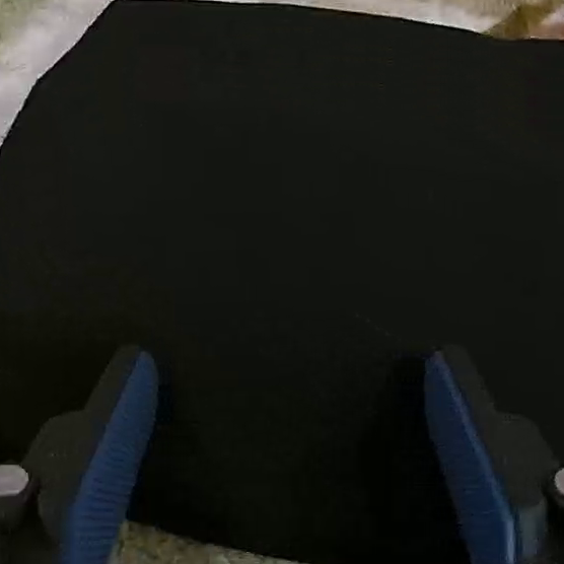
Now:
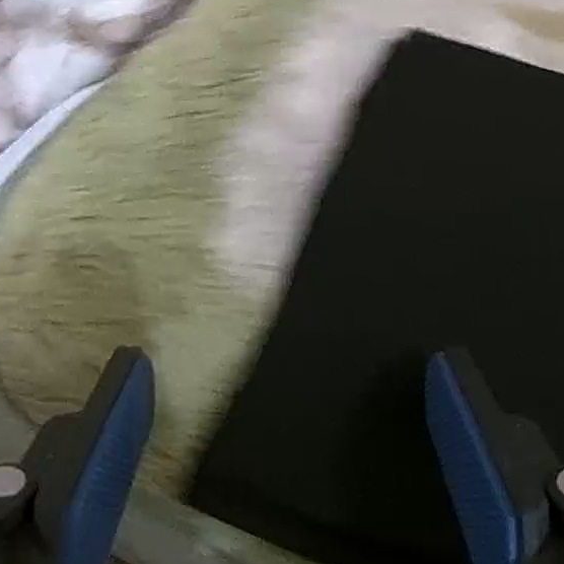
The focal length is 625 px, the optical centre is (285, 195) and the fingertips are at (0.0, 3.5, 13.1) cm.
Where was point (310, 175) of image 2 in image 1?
[3, 143]
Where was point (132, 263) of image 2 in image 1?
out of view
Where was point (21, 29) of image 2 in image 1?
out of view
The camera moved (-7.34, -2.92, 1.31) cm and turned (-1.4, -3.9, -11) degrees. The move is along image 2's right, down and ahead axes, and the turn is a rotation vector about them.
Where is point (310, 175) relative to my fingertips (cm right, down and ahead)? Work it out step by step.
In image 1: (3, 143)
Lens distortion: too large to triangulate
Estimated depth ≈ 16.3 cm
Right of the camera = (x - centre x) · depth / focal length = (310 - 285) · 16.3 / 625 = 0.7 cm
Down from the camera = (y - centre y) · depth / focal length = (175 - 195) · 16.3 / 625 = -0.5 cm
Offset = (right, down, depth) - fingertips = (0.7, -0.5, 16.3) - (0.0, 3.5, 13.1) = (0.7, -4.0, 3.2) cm
Would the fingertips close on that exact spot? no
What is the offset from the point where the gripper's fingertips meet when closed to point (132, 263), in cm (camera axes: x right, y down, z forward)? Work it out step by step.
In image 1: out of view, so can't triangulate
Estimated depth ≈ 14.2 cm
Right of the camera = (x - centre x) · depth / focal length = (132 - 285) · 14.2 / 625 = -3.5 cm
Down from the camera = (y - centre y) · depth / focal length = (263 - 195) · 14.2 / 625 = 1.5 cm
Offset = (right, down, depth) - fingertips = (-3.5, 1.5, 14.2) - (0.0, 3.5, 13.1) = (-3.5, -2.0, 1.1) cm
Would the fingertips close on that exact spot? no
